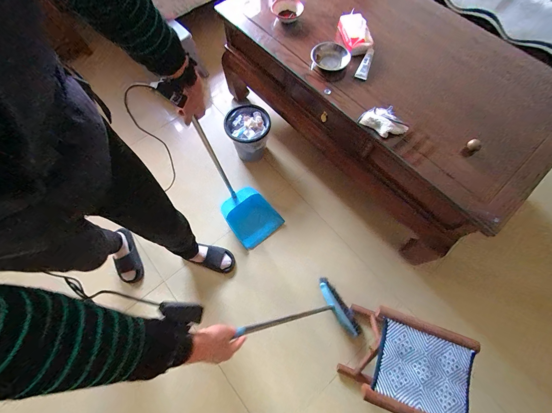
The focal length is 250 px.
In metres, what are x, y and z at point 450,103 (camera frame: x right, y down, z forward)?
(0.712, -0.423, 1.004)

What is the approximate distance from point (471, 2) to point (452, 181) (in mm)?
1646

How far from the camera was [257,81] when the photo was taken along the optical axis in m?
1.271

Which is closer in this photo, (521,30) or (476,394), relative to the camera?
(476,394)

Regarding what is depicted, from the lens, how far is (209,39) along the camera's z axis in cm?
132.6

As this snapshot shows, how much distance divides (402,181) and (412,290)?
59.0 cm

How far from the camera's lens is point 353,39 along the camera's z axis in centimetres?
98.9

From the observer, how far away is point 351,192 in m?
1.251

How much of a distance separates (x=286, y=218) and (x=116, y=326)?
1086 millimetres

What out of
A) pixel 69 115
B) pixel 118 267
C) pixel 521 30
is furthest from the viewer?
pixel 521 30

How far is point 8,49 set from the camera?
305 mm

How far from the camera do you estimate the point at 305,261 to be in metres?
1.263

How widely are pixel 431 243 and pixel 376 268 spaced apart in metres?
0.295

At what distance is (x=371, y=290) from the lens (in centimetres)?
118.2

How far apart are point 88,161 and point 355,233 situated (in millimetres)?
1188

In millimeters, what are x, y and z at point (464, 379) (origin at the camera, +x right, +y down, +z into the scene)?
(602, 552, 783)

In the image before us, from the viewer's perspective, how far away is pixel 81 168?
40.1cm

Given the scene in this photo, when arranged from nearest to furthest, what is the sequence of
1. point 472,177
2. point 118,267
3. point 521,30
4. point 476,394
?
point 472,177, point 118,267, point 476,394, point 521,30

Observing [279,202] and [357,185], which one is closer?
[357,185]

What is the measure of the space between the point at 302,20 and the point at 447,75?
644 millimetres

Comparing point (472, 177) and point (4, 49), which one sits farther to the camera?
point (472, 177)

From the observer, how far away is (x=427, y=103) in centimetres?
103.6

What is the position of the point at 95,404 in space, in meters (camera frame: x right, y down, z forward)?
(-0.862, 0.947, 1.175)
